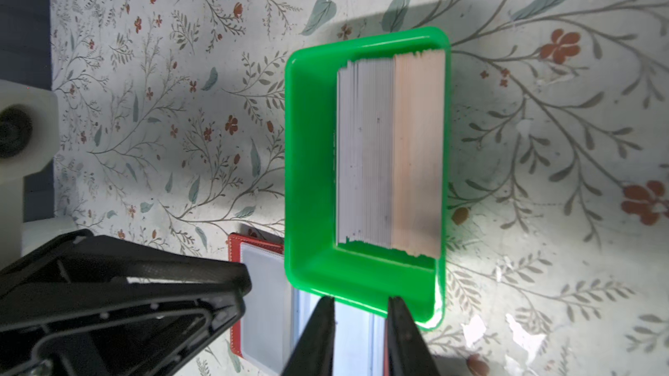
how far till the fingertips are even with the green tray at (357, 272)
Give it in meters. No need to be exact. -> about 0.06 meters
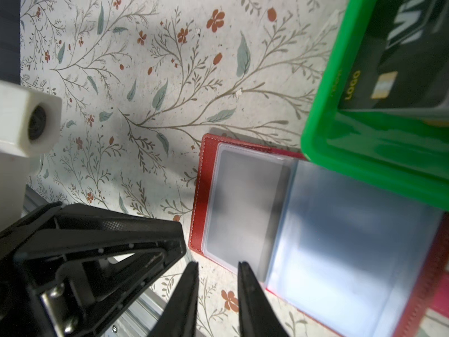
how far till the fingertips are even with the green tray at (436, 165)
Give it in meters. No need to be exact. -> about 0.03 meters
